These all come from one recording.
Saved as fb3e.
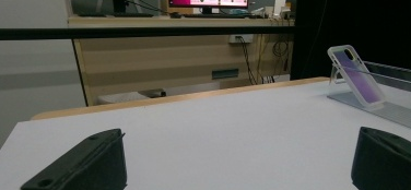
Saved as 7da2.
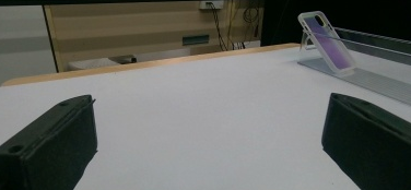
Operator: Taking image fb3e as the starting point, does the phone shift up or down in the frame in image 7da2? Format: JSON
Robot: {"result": "up"}
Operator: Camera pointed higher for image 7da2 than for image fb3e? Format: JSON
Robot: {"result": "no"}
